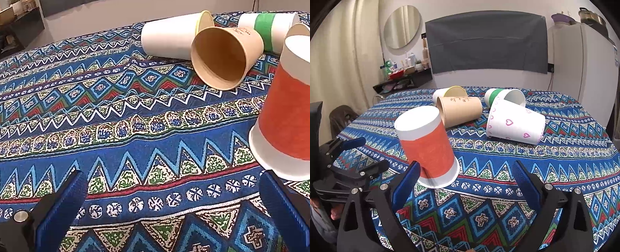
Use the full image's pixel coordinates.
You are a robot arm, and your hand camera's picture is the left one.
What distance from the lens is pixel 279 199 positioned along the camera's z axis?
8.2 cm

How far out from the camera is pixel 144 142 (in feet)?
0.609

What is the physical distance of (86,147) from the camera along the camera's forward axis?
0.630ft

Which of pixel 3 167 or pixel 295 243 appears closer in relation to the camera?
pixel 295 243

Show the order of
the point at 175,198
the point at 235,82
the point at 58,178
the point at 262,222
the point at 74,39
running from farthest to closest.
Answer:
the point at 74,39 → the point at 235,82 → the point at 58,178 → the point at 175,198 → the point at 262,222

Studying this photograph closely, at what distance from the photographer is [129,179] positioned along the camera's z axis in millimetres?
159

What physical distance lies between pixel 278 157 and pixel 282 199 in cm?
6.4

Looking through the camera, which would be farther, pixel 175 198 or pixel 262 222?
pixel 175 198

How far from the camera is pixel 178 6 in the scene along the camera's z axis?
3.261 feet

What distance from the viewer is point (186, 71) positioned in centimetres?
26.8

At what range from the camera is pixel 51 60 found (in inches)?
14.70

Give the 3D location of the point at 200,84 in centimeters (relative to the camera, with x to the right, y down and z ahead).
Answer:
(5.3, -4.9, 24.3)

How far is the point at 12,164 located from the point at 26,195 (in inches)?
1.94

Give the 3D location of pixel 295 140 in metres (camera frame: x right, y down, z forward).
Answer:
(0.092, 0.011, 0.118)

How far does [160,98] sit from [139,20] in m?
0.950

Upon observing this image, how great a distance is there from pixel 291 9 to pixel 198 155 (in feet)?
3.452

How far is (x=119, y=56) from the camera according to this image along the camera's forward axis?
0.331 meters
